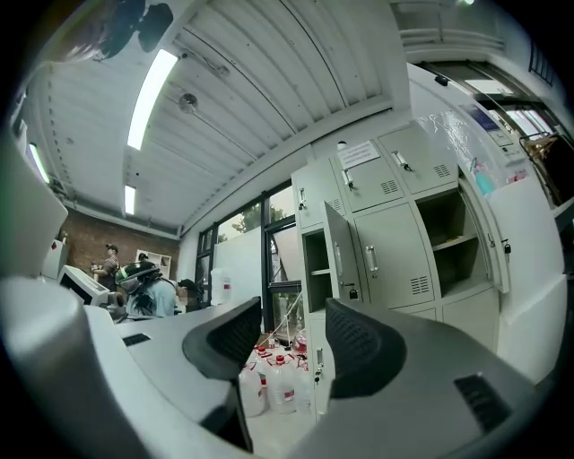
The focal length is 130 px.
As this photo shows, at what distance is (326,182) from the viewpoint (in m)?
0.797

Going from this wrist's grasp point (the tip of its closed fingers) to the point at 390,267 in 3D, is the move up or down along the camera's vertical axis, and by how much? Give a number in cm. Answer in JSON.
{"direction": "down", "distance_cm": 9.8}

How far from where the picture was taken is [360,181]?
2.190ft

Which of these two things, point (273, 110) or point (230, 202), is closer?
point (273, 110)

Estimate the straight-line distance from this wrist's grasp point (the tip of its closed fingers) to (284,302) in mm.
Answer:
1837

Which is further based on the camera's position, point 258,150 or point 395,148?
point 258,150

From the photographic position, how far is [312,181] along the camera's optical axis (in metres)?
0.860

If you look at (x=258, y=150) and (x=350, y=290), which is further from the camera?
(x=258, y=150)

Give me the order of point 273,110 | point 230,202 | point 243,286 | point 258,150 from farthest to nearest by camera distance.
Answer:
point 230,202
point 243,286
point 258,150
point 273,110

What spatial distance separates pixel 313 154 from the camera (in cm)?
155.9

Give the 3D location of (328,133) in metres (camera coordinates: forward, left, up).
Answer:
(1.509, -0.520, 1.295)

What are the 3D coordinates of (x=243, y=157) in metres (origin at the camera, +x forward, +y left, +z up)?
(2.000, 0.736, 1.226)

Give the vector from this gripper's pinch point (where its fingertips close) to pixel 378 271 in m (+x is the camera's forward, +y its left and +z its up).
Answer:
(0.415, -0.400, -0.116)

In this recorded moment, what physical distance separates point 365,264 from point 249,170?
224.0 cm

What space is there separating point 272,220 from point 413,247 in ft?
6.328

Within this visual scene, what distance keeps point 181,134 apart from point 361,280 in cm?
256.5

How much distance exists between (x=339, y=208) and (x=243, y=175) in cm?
207.2

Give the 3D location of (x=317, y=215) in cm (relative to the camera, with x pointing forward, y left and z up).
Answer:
(77.6, -16.4, 9.7)

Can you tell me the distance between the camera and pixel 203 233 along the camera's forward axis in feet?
12.330

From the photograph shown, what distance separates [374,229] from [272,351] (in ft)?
5.252

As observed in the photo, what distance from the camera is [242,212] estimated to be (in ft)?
9.041

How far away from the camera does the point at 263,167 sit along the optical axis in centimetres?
197.5

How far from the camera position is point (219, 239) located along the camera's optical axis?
310.6 cm

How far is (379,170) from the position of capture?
617 mm

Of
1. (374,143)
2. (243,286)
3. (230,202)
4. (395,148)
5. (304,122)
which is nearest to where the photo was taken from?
(395,148)

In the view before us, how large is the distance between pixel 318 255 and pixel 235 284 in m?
2.027

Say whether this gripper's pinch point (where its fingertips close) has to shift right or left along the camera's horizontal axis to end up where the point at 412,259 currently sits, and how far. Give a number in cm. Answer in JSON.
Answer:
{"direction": "right", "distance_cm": 52.2}
